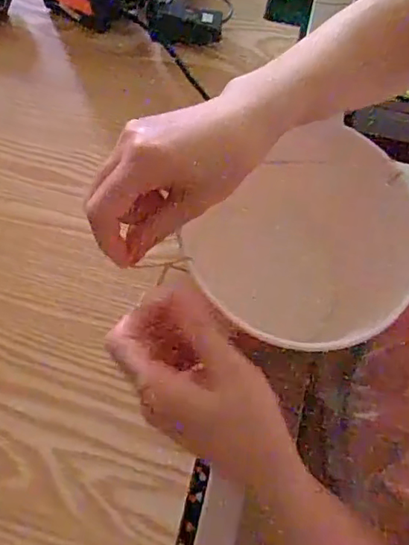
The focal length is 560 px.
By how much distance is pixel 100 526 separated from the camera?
43.1 centimetres

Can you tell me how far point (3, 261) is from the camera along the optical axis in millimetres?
493

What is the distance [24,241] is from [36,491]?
199mm

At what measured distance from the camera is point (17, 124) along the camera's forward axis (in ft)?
1.769

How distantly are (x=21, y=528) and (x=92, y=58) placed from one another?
425 millimetres

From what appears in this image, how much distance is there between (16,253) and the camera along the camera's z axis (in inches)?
19.46

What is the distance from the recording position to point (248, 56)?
0.568m

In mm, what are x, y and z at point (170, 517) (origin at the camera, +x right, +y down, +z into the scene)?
(-25, 172, 433)

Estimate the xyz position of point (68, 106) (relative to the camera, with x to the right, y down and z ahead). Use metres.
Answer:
(-0.138, -0.168, 0.546)

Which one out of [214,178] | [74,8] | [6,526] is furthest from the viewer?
[74,8]

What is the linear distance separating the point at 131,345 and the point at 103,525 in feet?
0.593

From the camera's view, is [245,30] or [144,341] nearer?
[144,341]

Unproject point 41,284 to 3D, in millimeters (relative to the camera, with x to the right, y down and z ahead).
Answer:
(-141, 9, 486)

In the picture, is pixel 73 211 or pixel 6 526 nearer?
pixel 6 526

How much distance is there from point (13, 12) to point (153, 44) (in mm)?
163

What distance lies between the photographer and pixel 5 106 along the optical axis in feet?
1.791

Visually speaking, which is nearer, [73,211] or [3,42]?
[73,211]

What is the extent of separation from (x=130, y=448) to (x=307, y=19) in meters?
0.464

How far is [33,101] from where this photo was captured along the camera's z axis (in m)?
0.548

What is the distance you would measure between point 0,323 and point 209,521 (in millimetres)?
223

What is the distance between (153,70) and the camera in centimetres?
55.9

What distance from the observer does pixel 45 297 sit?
0.482 m

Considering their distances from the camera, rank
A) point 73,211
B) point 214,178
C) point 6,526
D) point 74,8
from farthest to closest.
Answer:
point 74,8 > point 73,211 > point 6,526 > point 214,178
